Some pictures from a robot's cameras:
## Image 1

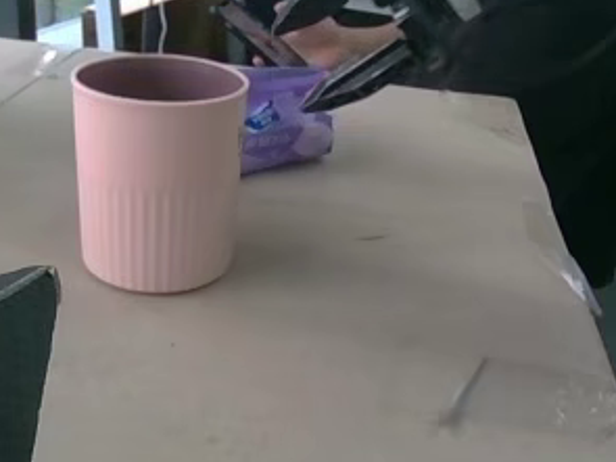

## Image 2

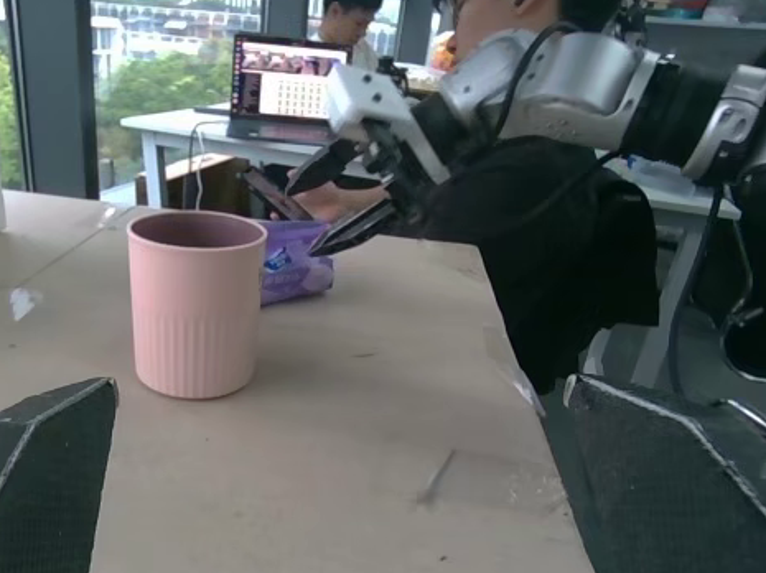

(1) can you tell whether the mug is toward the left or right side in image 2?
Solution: Left.
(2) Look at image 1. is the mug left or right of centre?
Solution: Left.
